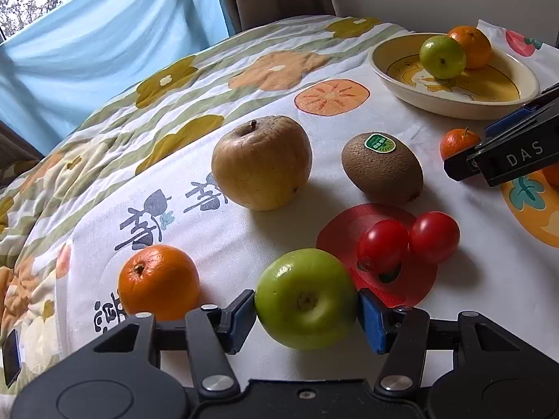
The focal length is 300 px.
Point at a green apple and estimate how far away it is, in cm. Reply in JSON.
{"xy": [307, 298], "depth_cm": 13.0}
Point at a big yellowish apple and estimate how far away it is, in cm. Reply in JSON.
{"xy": [262, 161], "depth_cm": 19.2}
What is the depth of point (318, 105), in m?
0.31
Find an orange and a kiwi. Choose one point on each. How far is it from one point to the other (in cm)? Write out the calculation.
Orange: at (159, 282), depth: about 16.4 cm
Kiwi: at (382, 169), depth: about 19.2 cm
Gap across the image: about 15.5 cm
Depth gap = 19.2 - 16.4 = 2.8 cm
Total distance = sqrt(gap across the image^2 + depth gap^2) = sqrt(15.5^2 + 2.8^2) = 15.8 cm
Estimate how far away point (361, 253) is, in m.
0.17
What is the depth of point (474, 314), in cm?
9.3
